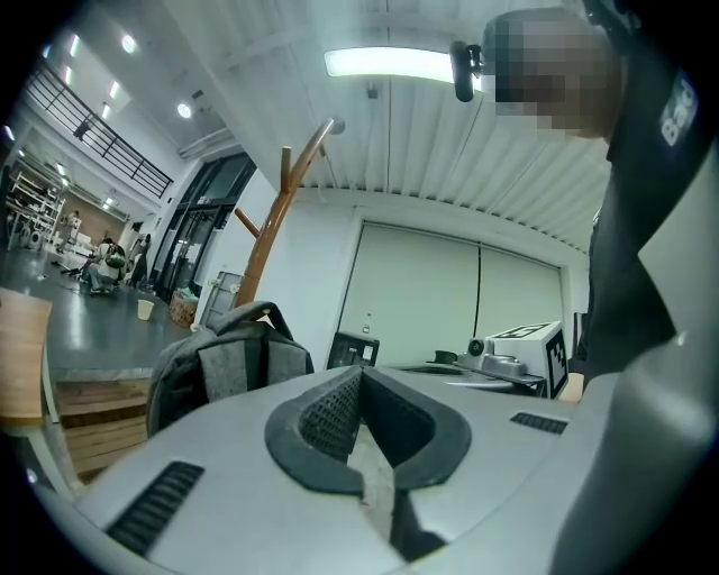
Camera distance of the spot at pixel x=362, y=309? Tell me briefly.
Its depth is about 6.8 feet.
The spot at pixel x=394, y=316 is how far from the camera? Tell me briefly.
I'd estimate 6.6 feet.
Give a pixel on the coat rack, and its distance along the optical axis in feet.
x=270, y=236, 1.0 feet
